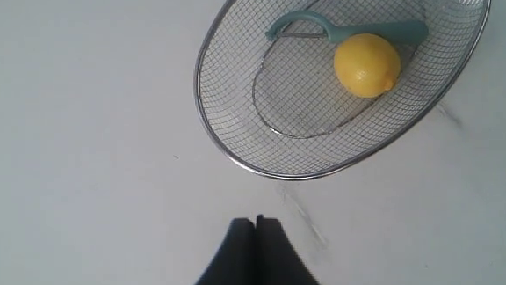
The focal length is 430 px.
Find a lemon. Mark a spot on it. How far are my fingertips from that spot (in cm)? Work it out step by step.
Where the fingertips would meet: pixel (255, 249), depth ≈ 12.0 cm
Lemon: pixel (366, 61), depth ≈ 39.9 cm
Forward = object depth - fingertip depth = 39.9 - 12.0 = 27.9 cm
Right of the fingertips ≈ 10.7 cm
Down from the fingertips ≈ -9.9 cm
Distance = sqrt(forward^2 + right^2 + down^2) = sqrt(27.9^2 + 10.7^2 + (-9.9)^2) = 31.5 cm
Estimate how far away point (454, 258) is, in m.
0.409
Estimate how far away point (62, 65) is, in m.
0.531
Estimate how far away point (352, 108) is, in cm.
45.5
